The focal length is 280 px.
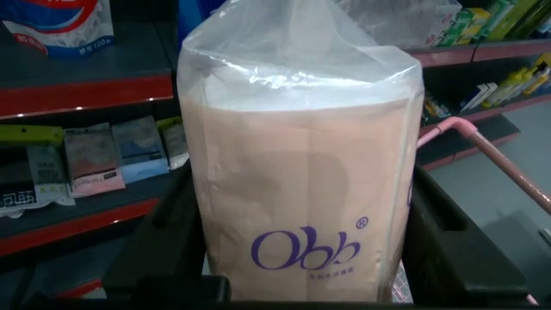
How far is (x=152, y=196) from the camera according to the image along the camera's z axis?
2.430 ft

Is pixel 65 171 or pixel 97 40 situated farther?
pixel 65 171

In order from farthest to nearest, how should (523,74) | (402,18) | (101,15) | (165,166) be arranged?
(523,74) → (165,166) → (402,18) → (101,15)

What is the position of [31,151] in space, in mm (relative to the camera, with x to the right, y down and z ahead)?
(-598, -7, 689)

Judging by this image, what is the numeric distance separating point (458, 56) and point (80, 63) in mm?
909

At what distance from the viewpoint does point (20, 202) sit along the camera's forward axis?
0.642 meters

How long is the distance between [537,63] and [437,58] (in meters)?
0.926

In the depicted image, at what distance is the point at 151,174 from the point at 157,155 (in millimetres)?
53

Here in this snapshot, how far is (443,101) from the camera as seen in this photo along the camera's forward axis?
1.263 meters

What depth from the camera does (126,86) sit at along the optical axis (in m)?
0.435

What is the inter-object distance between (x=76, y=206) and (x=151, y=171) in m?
0.194

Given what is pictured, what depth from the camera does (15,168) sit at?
26.18 inches

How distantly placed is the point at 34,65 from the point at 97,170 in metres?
0.357

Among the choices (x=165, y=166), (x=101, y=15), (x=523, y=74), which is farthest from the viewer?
(x=523, y=74)

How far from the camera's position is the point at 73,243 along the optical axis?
936 millimetres

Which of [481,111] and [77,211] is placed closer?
[77,211]

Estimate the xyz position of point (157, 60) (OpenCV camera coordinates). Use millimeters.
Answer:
(-191, -155, 460)

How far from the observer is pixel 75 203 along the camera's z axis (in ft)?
2.284

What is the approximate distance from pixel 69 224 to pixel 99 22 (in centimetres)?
53.2

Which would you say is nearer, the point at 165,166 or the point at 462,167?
the point at 165,166

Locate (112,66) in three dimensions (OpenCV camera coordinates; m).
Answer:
(-0.250, -0.136, 0.433)

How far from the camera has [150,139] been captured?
2.544 feet

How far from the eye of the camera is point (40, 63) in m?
0.409
